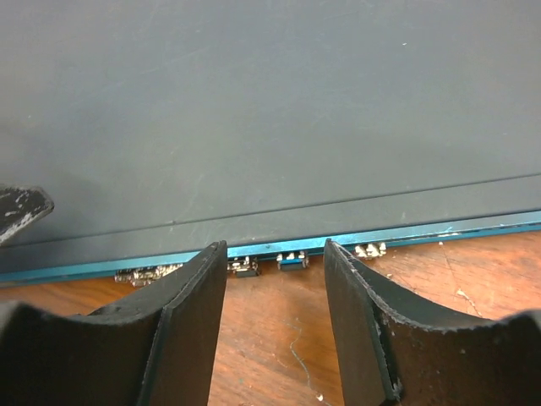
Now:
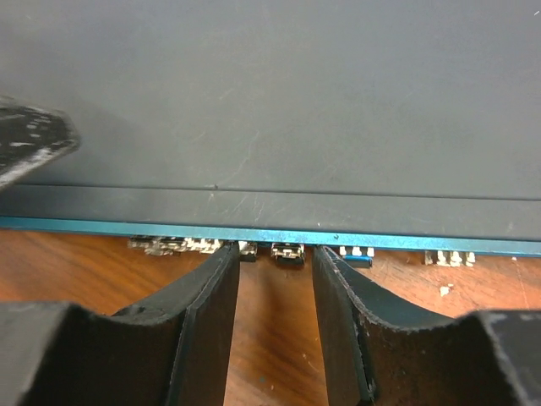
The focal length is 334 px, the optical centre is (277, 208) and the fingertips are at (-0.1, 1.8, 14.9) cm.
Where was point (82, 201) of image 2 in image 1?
[74, 250]
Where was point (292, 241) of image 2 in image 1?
[236, 255]
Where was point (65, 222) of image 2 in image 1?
[63, 269]
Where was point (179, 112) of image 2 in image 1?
[141, 169]
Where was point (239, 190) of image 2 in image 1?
[191, 222]
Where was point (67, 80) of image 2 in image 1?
[56, 160]
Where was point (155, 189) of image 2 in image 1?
[129, 231]
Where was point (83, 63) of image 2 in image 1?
[67, 145]
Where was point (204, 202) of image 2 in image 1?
[166, 235]
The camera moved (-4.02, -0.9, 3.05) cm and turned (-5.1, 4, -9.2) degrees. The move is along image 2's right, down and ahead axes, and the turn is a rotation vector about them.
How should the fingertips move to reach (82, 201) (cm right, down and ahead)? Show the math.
Match in image 1: (74, 250)
Lens distortion: small
With the camera's turn undone = (74, 250) rotated by (5.1, -4, 9.2) degrees = (39, 185)
Parallax in x = 39 - 82 = -43 px
Pixels from centre = 39 - 277 = -238 px
Depth = (focal length * move right - pixels from centre * move ahead) / parallax = (334 * (-4.02) - (-238) * 3.05) / (-43) = (-1342.68 - (-725.9)) / (-43) = -616.78 / (-43) = 14.3 cm
Right of the camera ~ -8.5 cm
Down from the camera ~ -0.3 cm
From the fingertips = (right, down, depth) - fingertips = (-8.5, -0.3, 14.3) - (-0.1, 1.8, 14.9) = (-8.4, -2.1, -0.6) cm
If I closed now, would that point be between the fingertips? no
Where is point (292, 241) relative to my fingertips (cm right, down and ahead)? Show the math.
Match in image 1: (236, 255)
Lens distortion: small
With the camera's turn undone = (236, 255) rotated by (5.1, -4, 9.2) degrees = (208, 216)
Parallax in x = 208 - 292 = -84 px
Pixels from centre = 208 - 277 = -69 px
Depth = (focal length * move right - pixels from centre * move ahead) / parallax = (334 * (-4.02) - (-69) * 3.05) / (-84) = (-1342.68 - (-210.45)) / (-84) = -1132.23 / (-84) = 13.5 cm
Right of the camera = (x - centre x) * depth / focal length = (292 - 277) * 13.5 / 334 = 0.6 cm
Down from the camera = (y - centre y) * depth / focal length = (241 - 208) * 13.5 / 334 = 1.3 cm
From the fingertips = (right, down, depth) - fingertips = (0.6, 1.3, 13.5) - (-0.1, 1.8, 14.9) = (0.7, -0.5, -1.4) cm
If I closed now, would that point be between the fingertips? maybe
